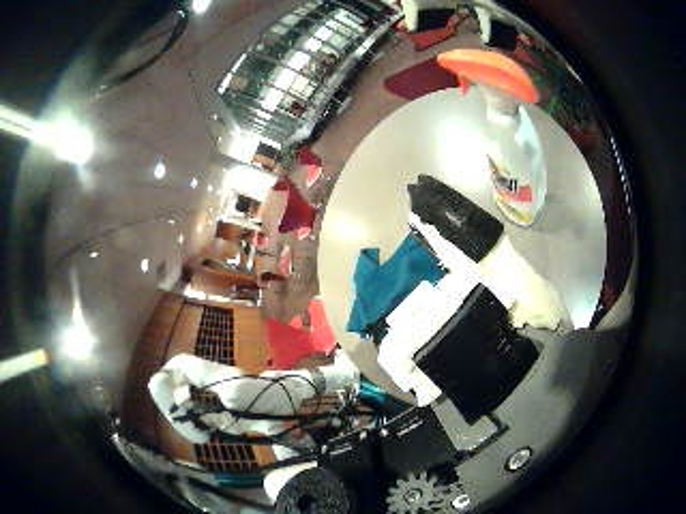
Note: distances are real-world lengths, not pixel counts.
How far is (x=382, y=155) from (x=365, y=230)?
300 millimetres

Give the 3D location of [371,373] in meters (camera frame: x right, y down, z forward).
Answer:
(0.081, 0.329, 0.374)

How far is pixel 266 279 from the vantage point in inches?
72.57

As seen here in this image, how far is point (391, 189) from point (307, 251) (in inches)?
90.63

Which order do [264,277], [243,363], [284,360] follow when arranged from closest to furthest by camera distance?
[284,360], [264,277], [243,363]

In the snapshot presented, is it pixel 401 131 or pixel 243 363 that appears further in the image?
pixel 243 363

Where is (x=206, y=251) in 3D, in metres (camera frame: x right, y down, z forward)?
(-4.913, -0.029, 4.857)

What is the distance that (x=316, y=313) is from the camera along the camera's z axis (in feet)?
4.21

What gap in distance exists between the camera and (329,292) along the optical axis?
62.8cm

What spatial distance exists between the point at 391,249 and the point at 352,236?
0.18 metres

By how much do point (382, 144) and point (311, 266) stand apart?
2.04 meters

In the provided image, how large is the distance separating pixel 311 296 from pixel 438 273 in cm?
207.9

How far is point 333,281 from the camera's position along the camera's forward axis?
2.029 feet

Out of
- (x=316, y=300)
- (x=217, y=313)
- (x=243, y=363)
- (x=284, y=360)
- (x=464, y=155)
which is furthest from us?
(x=217, y=313)

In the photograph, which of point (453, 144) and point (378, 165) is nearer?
point (453, 144)

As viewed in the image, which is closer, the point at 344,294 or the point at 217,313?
the point at 344,294

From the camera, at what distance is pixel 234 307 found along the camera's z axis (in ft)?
12.14

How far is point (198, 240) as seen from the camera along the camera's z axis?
4.33 meters

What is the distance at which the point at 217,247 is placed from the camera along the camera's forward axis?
5.06 metres

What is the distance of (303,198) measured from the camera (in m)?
1.71

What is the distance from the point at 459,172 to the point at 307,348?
53.76 inches

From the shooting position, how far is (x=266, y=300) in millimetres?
3942

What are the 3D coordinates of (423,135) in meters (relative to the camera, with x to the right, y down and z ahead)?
(0.253, -0.363, 0.405)
